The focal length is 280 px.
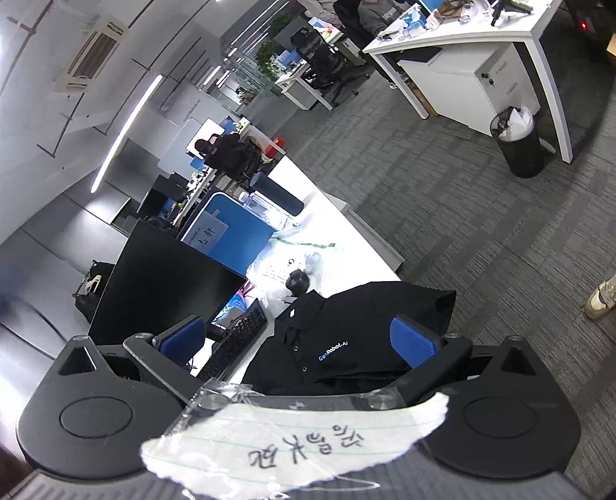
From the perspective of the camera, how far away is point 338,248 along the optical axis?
73.5 centimetres

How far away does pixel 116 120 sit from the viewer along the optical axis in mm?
4262

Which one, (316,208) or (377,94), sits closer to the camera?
(316,208)

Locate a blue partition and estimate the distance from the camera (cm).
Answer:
(227, 227), 90.3 cm

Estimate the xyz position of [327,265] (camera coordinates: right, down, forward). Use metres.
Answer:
(0.072, 0.029, 0.738)

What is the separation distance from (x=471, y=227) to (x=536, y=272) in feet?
1.396

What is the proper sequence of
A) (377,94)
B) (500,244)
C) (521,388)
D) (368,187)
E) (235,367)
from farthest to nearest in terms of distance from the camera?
(377,94) > (368,187) > (500,244) > (235,367) > (521,388)

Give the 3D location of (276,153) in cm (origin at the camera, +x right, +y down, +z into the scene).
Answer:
(-32.3, -142.0, 389.3)

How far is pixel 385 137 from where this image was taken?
2.168 m

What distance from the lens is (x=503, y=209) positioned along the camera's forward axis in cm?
110.7

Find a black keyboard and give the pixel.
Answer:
(235,342)

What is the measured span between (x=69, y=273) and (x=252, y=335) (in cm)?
345.3

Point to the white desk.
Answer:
(305, 183)

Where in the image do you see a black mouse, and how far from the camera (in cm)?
[297, 281], 76.6 cm

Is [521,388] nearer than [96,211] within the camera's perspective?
Yes

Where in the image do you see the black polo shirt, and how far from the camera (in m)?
[358, 331], 0.533 m

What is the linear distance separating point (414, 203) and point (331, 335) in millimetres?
1285

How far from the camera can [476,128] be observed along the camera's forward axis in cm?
137.5

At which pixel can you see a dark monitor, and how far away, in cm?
(162, 285), 74.6 cm

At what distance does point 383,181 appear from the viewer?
1.921 m

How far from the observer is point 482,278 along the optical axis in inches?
41.81

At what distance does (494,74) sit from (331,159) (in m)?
1.884

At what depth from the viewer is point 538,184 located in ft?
3.220
